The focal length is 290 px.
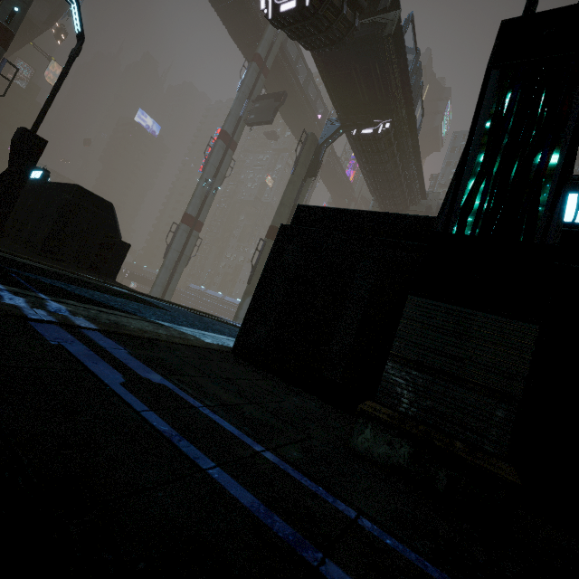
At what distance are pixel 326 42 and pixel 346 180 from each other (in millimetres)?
40331

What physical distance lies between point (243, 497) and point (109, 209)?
9.04 m

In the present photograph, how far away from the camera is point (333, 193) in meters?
59.0

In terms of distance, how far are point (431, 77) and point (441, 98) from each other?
24.4 ft

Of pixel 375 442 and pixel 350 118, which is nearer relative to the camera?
pixel 375 442

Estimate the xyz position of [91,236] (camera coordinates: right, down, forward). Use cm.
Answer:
(-531, -142, 778)

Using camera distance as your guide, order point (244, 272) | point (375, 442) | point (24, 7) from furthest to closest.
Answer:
point (244, 272) → point (24, 7) → point (375, 442)

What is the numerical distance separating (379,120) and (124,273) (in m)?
54.6

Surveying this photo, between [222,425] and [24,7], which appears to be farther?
[24,7]

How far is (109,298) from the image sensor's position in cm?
422

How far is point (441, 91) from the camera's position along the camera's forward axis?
222 ft

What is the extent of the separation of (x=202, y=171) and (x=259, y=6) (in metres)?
18.6

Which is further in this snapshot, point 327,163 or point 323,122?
point 327,163

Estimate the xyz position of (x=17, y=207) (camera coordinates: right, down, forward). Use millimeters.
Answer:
(-7982, -2404, 8500)

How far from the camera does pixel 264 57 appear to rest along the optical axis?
98.0 ft

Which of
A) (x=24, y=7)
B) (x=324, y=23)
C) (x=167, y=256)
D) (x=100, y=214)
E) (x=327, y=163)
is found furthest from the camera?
(x=327, y=163)

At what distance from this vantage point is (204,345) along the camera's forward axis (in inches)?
125

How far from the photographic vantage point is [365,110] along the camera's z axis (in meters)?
21.0

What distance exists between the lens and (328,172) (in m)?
52.4

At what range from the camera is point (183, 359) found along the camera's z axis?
2.27m

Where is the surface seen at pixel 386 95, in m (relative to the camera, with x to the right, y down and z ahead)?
(6.45, -12.87, 19.20)

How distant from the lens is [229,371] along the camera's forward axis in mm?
2461

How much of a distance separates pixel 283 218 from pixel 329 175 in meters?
36.0
